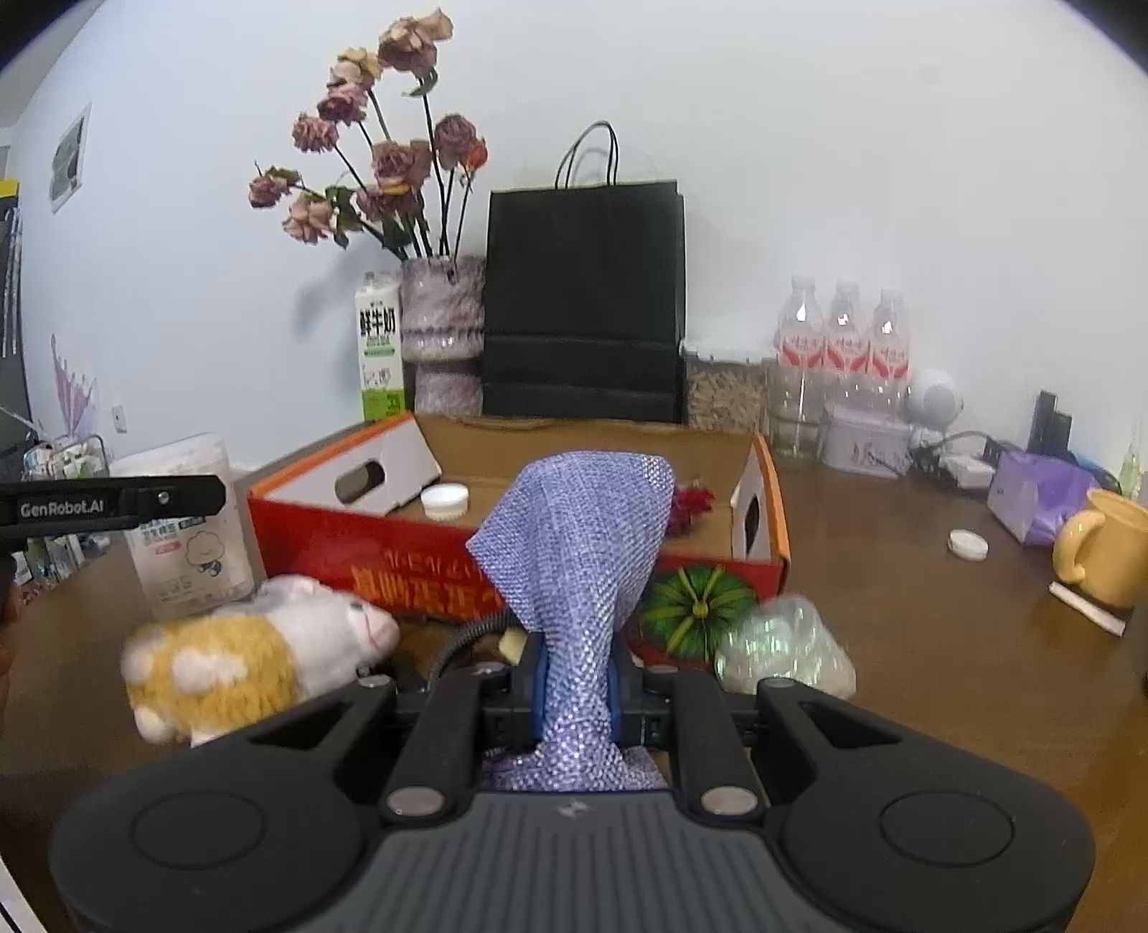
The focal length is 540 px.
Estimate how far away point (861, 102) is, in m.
0.482
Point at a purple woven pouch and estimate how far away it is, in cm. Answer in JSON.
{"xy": [575, 546], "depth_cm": 13.9}
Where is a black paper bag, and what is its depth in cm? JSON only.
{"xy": [583, 302], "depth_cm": 61.8}
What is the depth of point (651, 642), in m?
0.262
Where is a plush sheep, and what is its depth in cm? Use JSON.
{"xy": [252, 654], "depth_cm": 16.9}
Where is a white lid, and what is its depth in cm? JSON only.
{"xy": [443, 501], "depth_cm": 43.8}
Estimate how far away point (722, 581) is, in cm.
23.8
